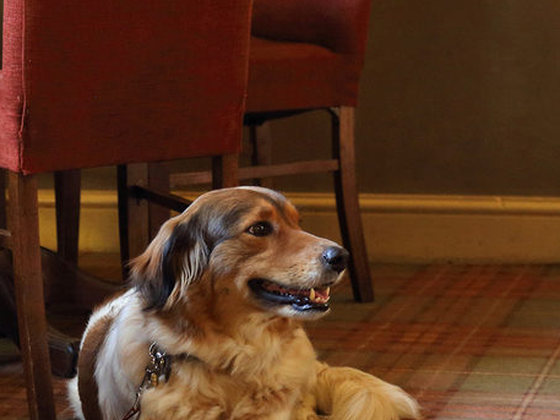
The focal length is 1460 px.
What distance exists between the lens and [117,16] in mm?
2497

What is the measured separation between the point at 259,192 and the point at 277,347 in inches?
9.2

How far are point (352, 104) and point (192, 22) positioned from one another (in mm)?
929

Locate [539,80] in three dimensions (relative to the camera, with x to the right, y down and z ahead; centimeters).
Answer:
(69, -35, 384)

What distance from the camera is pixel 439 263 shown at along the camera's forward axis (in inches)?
156

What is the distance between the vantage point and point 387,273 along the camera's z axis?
3836 millimetres

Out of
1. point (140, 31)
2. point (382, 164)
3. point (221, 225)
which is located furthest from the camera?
point (382, 164)

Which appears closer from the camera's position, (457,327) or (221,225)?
(221,225)

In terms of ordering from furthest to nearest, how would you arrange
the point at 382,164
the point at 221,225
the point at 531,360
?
1. the point at 382,164
2. the point at 531,360
3. the point at 221,225

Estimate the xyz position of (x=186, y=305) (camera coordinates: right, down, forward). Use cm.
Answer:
(-13, 14, 214)

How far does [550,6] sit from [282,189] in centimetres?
89

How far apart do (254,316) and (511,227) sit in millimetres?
1892

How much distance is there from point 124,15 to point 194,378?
0.69 m

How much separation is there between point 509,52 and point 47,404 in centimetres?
178

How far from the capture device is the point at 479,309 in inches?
135

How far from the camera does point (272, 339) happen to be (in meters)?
2.19

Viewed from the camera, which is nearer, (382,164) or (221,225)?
(221,225)

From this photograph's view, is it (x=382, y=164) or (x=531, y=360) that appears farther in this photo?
(x=382, y=164)

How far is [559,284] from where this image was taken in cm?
367

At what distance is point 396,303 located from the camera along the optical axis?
3500 millimetres

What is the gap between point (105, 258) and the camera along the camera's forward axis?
13.3 ft

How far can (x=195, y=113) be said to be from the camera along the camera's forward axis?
2.67 metres

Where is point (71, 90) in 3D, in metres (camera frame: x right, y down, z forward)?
(-0.35, -0.20, 2.49)
